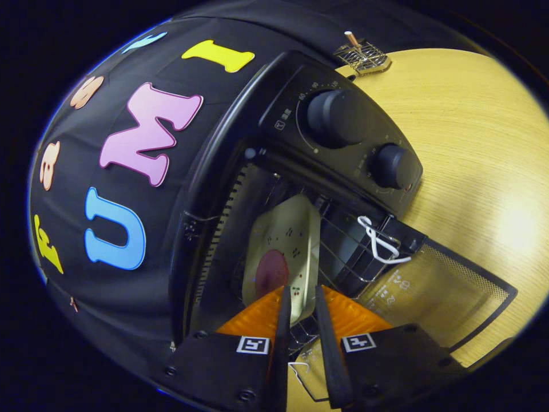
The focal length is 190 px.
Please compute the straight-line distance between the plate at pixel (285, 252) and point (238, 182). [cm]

11.5 cm.

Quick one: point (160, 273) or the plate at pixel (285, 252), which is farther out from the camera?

Point (160, 273).

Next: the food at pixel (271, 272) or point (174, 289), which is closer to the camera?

Point (174, 289).

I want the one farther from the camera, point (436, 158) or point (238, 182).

Point (436, 158).

